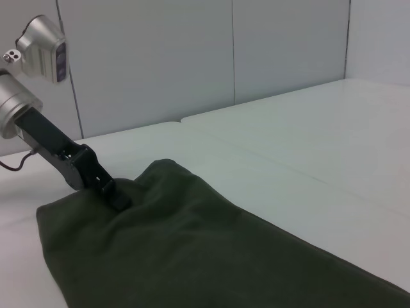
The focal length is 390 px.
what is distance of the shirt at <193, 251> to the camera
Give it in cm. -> 40.6
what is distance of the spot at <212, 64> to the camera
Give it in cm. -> 91.5
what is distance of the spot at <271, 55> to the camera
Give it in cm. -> 100.2
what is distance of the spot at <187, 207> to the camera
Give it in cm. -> 49.2
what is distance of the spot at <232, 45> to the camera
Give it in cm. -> 92.7
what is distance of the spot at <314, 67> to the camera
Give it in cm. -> 109.6
